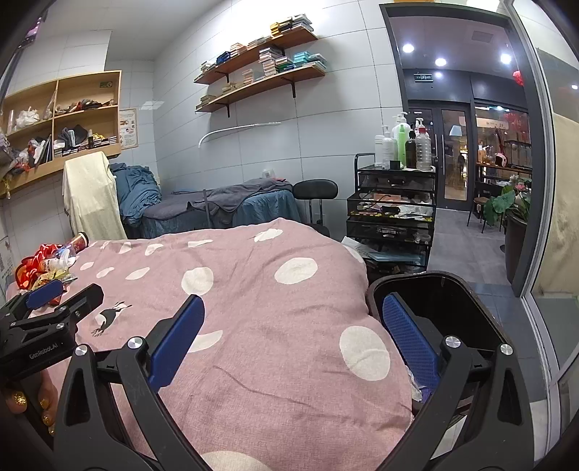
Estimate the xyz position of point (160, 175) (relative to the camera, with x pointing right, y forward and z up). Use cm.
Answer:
(-189.2, 269.1, 83.4)

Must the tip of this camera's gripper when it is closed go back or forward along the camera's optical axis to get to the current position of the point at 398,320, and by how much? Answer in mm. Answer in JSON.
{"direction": "back", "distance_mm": 38}

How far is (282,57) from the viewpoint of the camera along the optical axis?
3.795 ft

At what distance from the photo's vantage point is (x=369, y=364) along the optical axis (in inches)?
7.32

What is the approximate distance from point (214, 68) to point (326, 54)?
94.3cm

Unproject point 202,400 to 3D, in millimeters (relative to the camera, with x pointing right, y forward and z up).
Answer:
(-74, 131, -134)

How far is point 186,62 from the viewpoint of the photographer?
1.79 m

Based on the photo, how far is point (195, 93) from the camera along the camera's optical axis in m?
1.85

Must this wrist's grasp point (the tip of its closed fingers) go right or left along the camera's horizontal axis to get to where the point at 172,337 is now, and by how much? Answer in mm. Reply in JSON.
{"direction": "left", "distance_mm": 51}

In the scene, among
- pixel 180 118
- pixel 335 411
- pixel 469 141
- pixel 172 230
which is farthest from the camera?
pixel 469 141

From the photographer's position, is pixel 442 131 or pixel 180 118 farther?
pixel 442 131

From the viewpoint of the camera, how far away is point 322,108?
1.31m

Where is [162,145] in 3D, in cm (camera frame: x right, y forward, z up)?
(-176.6, 246.2, 120.2)

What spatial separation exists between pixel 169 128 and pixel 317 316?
2.97m

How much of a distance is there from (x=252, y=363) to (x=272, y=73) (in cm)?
159.6

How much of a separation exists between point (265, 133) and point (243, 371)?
1.71 m

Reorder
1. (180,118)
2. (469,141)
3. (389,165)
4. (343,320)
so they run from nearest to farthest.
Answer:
(343,320), (389,165), (180,118), (469,141)

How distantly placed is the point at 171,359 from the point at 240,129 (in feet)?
6.37

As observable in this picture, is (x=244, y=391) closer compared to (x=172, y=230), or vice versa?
(x=244, y=391)

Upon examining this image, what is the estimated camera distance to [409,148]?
2.604ft

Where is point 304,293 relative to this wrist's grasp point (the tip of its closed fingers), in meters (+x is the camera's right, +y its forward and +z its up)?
(0.013, 0.165, -0.044)

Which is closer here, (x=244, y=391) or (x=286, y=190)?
(x=244, y=391)

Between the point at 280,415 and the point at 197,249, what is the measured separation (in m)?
0.44

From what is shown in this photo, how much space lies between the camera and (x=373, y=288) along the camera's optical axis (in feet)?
1.25

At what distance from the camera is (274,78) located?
1.23 metres

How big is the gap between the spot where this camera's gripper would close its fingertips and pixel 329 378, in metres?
0.10

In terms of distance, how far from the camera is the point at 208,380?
0.15 m
